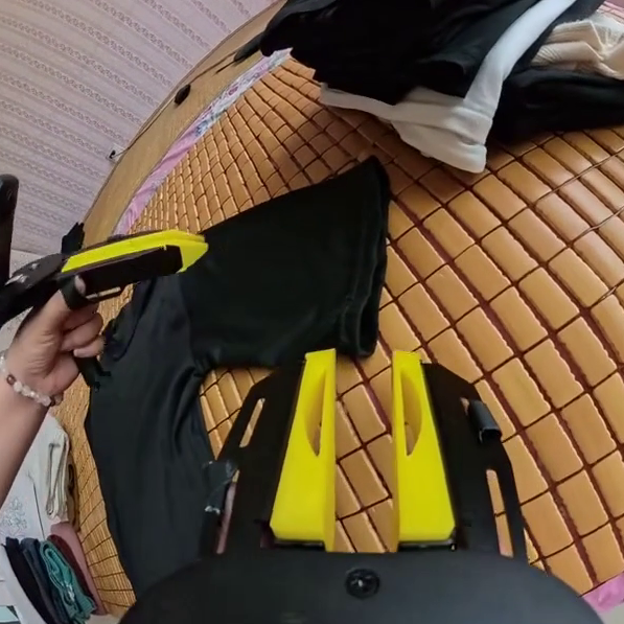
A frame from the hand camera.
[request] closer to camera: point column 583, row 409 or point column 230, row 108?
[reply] point column 583, row 409
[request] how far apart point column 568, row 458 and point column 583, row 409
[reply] 34 mm
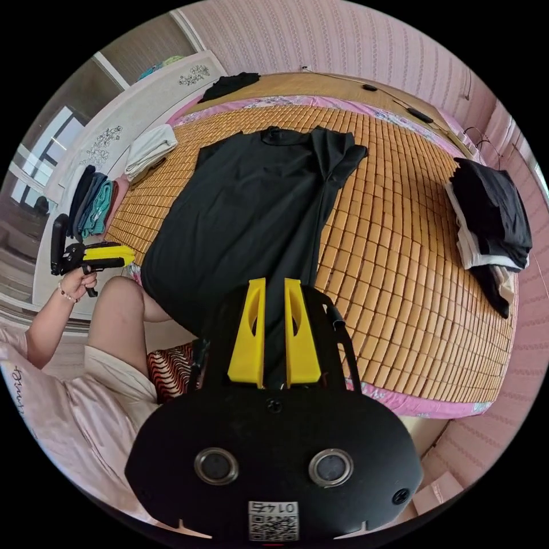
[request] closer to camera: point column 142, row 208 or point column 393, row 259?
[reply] point column 393, row 259
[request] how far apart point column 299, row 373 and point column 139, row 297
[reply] 637 mm
